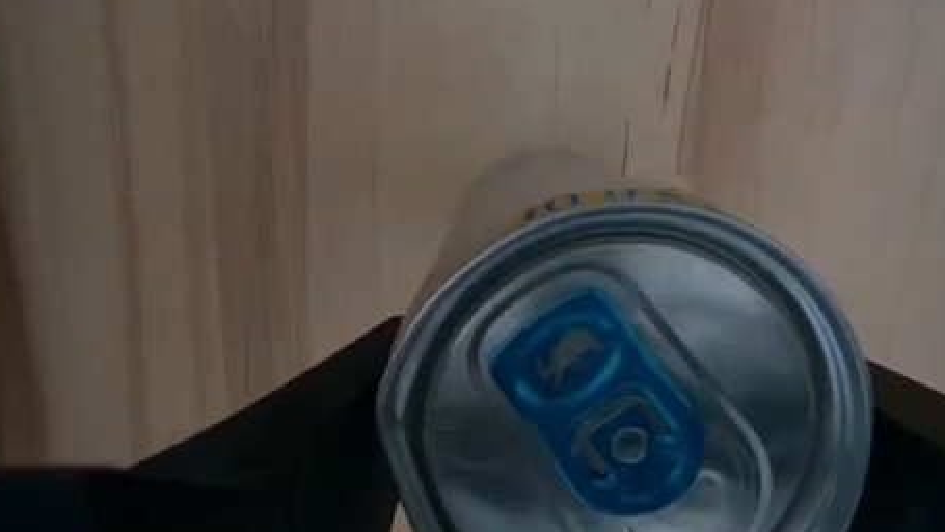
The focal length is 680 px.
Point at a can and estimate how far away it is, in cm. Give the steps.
Pixel: (624, 402)
Edges: (385, 376), (867, 383)
Apparent size = √((867 - 385)² + (383 - 376)²) = 482 px
Real size ≈ 5.5 cm
Depth = focal length × real size / apparent size = 680 × 5.5 / 482 = 7.8 cm
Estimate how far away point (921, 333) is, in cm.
22.7
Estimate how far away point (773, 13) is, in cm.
19.3
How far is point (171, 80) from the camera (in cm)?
17.8
